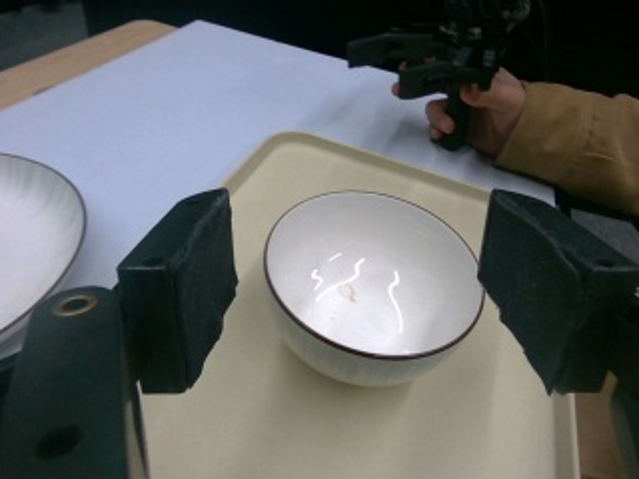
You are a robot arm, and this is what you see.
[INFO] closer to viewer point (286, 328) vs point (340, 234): point (286, 328)
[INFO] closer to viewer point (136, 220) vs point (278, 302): point (278, 302)
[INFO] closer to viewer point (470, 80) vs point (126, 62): point (470, 80)
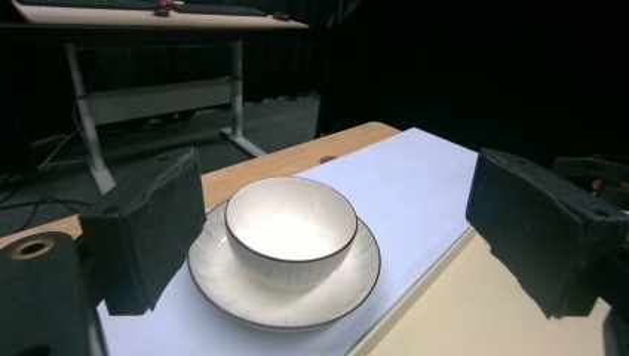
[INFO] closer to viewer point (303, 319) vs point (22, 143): point (303, 319)
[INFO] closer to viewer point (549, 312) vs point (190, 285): point (549, 312)
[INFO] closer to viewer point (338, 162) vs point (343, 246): point (343, 246)
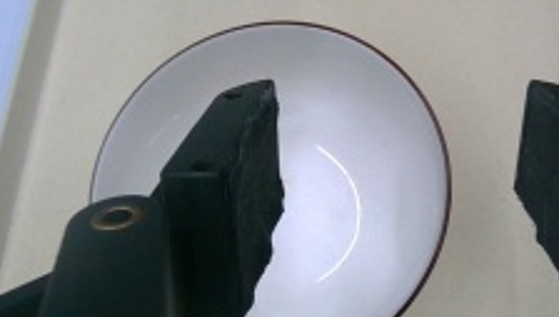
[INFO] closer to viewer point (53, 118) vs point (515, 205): point (515, 205)
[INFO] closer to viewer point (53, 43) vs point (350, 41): point (350, 41)
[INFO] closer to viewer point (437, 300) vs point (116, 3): point (437, 300)
